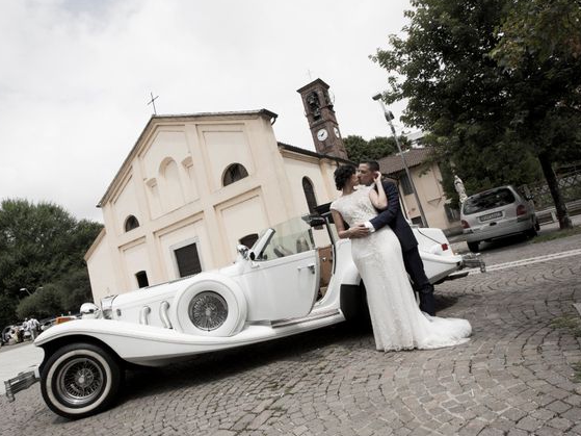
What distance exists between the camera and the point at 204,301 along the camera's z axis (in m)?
4.14

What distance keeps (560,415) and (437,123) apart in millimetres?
9891

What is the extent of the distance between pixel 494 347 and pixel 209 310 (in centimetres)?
287

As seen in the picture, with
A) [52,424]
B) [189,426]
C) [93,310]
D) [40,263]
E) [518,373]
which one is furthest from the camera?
[40,263]

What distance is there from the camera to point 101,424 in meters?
3.47

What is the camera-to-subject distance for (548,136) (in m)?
9.37

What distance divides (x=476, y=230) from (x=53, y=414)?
1016 cm

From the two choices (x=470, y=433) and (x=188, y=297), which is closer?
(x=470, y=433)

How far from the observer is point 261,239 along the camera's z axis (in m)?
4.56

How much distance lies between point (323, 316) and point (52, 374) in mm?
2975

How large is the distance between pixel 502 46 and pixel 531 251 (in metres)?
5.73

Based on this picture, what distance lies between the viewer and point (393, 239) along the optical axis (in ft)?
11.9

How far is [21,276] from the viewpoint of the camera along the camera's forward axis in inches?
1314

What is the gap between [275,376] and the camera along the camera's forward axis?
3636 millimetres

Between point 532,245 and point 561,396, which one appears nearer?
point 561,396

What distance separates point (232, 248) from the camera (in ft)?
52.4

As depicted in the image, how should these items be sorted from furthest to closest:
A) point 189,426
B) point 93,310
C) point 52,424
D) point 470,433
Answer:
point 93,310 → point 52,424 → point 189,426 → point 470,433

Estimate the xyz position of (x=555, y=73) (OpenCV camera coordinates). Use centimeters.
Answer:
(645, -352, 899)

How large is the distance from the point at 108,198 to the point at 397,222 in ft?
67.0

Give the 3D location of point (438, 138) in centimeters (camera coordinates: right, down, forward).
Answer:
(430, -230, 1065)

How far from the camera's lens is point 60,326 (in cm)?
380

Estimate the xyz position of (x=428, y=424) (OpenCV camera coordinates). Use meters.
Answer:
(0.82, 1.23, 2.12)

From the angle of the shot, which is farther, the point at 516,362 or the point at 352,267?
the point at 352,267
